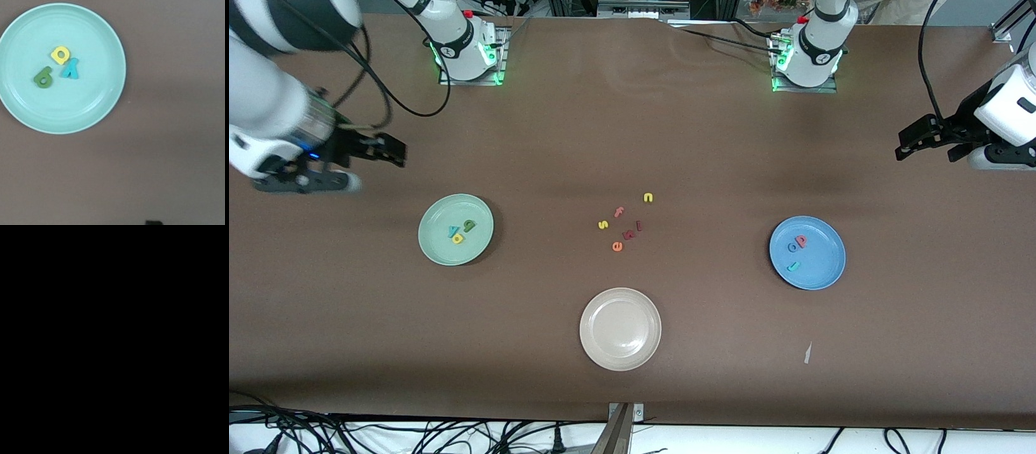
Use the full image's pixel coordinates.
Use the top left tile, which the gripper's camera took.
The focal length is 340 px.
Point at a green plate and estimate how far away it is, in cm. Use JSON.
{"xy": [21, 68], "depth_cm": 52.2}
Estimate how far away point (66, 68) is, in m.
0.52
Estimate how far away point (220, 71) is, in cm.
54.3
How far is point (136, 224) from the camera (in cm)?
61.7
